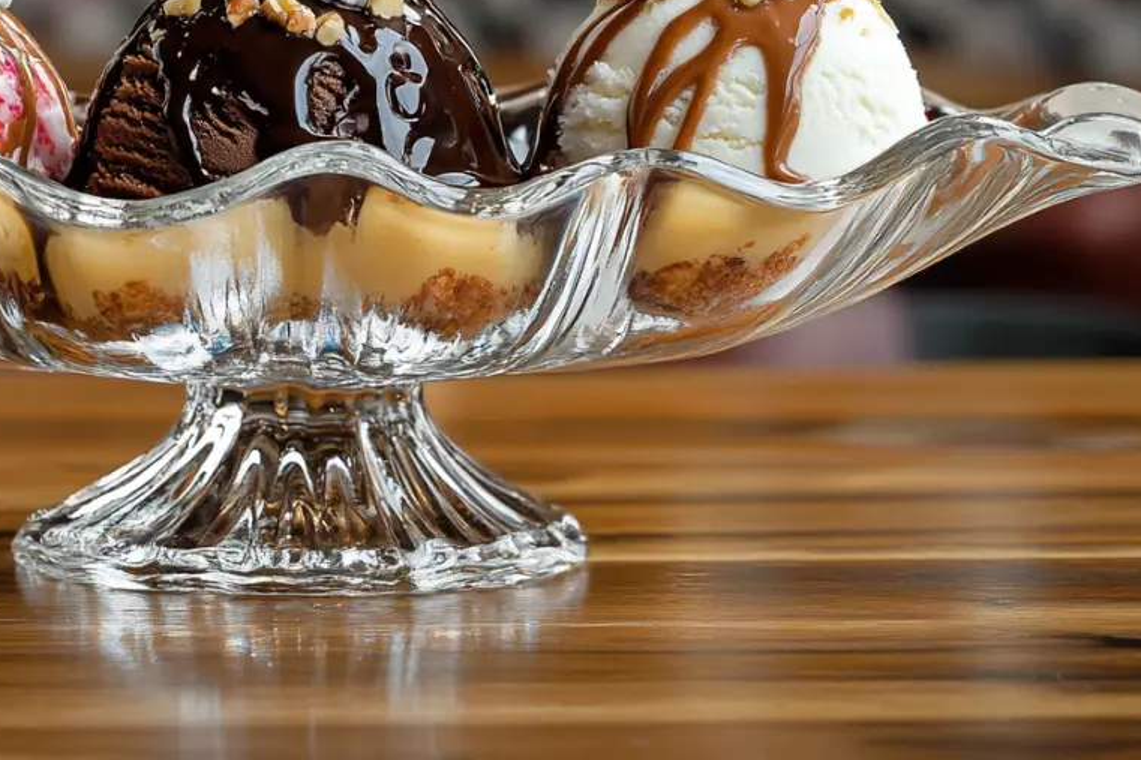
1. What's the length of the vector from the vanilla ice cream scoop at pixel (735, 50) to the chocolate ice cream scoop at pixel (285, 90)? Report lengths in millimeters. Number only.
79
